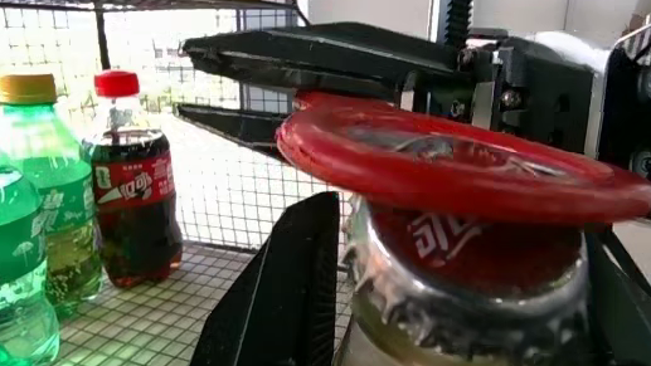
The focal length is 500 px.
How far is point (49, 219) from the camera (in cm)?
29.8
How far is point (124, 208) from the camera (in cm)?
34.8
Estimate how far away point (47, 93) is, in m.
0.30
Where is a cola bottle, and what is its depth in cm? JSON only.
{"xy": [127, 150], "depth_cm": 34.3}
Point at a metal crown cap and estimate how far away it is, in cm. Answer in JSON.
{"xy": [471, 288], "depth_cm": 6.1}
